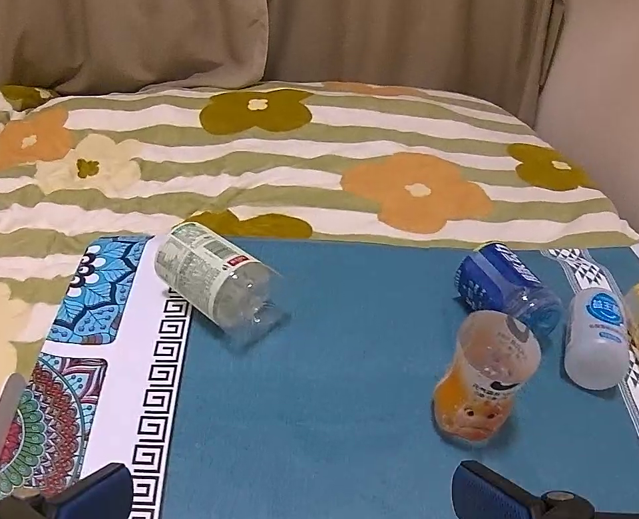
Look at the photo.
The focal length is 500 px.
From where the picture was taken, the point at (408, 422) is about 35.5 centimetres away.
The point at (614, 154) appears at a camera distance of 115.7 centimetres.
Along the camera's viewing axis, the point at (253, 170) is 98.0 centimetres out.
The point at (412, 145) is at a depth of 109.6 centimetres.
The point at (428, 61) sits 149.8 centimetres from the camera.
